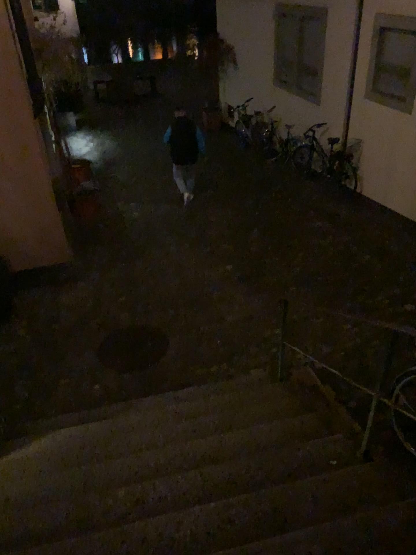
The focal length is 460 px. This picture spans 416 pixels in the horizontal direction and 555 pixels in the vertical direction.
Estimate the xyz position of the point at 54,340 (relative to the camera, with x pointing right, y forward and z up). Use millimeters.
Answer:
(-1575, 4727, -709)

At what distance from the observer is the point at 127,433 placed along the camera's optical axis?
3.20 metres

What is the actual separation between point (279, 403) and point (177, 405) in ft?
2.63

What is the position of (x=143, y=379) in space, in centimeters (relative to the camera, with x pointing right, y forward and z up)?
(-58, 418, -98)

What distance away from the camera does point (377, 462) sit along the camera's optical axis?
2410 mm

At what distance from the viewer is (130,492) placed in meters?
2.42

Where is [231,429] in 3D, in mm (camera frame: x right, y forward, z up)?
(163, 3020, -1038)

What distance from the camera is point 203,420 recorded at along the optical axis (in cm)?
322

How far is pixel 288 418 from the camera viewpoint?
120 inches

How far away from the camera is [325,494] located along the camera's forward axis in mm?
2158

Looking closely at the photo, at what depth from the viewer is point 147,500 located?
2.31 metres

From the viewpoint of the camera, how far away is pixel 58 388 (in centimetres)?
413

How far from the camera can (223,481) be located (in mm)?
2408

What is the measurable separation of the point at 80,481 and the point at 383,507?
1635mm

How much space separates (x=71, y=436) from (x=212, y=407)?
1.04 metres
